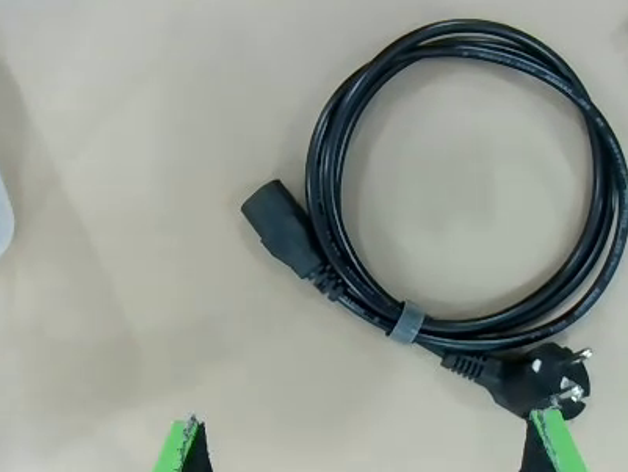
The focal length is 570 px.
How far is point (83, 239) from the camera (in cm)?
26.8
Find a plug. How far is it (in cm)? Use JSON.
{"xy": [544, 378], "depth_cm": 24.2}
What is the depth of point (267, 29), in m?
0.257
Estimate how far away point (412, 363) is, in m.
0.274
